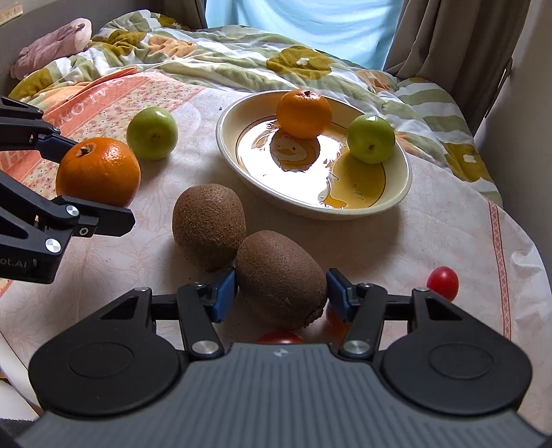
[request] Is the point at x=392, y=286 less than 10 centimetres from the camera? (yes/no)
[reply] No
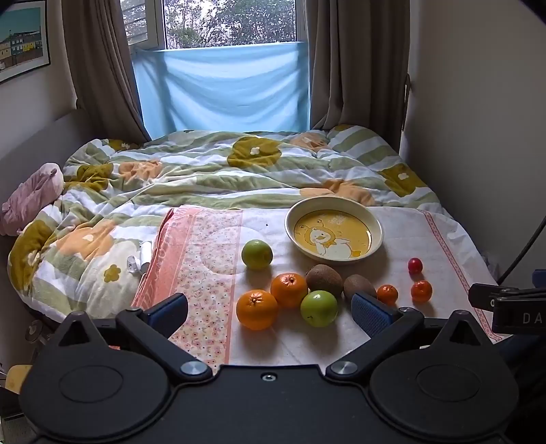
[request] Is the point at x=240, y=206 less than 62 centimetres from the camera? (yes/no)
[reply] No
